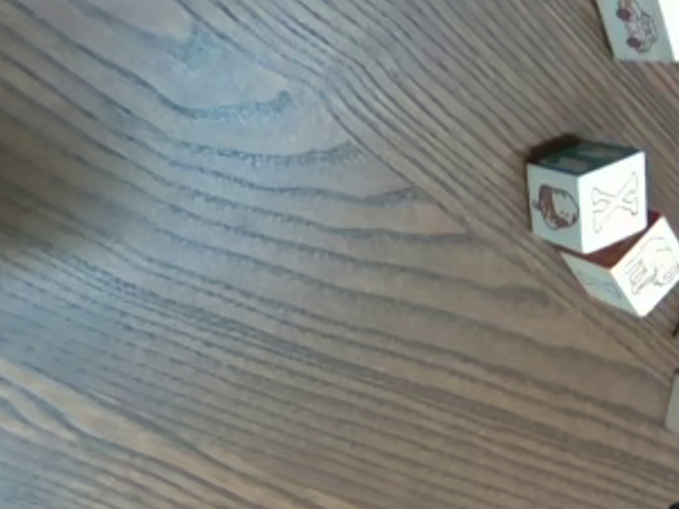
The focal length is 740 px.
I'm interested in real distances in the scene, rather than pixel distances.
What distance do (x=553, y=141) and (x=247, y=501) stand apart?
0.19 m

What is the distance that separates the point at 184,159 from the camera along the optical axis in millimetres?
237

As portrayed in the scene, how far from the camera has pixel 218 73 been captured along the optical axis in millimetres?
235

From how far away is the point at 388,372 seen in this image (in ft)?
0.98

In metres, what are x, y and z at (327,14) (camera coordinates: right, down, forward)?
(-0.005, -0.079, 0.246)

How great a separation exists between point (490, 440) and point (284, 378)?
11.1 centimetres

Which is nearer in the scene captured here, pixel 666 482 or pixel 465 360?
pixel 465 360

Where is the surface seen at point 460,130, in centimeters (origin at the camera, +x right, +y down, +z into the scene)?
(4.4, -4.6, 28.2)

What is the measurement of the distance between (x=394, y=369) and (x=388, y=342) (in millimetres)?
13

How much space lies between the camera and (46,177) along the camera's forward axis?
218 millimetres

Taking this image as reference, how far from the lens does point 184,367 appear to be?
257mm

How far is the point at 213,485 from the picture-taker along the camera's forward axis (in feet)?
0.90

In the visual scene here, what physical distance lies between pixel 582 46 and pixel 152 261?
18.4cm

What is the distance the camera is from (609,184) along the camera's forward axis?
28.1cm

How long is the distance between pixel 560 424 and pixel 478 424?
0.155 feet

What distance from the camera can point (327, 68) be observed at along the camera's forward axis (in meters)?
0.25

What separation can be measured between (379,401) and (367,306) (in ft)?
0.14

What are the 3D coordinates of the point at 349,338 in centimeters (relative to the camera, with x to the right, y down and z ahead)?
(0.3, 3.2, 28.5)

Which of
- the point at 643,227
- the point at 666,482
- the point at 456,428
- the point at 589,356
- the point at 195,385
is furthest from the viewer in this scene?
the point at 666,482

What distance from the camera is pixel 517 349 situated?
326mm

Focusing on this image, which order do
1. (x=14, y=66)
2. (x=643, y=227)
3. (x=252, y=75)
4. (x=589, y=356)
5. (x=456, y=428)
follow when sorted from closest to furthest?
(x=14, y=66) → (x=252, y=75) → (x=643, y=227) → (x=456, y=428) → (x=589, y=356)

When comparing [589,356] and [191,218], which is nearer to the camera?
[191,218]

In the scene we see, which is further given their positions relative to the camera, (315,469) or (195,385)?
(315,469)
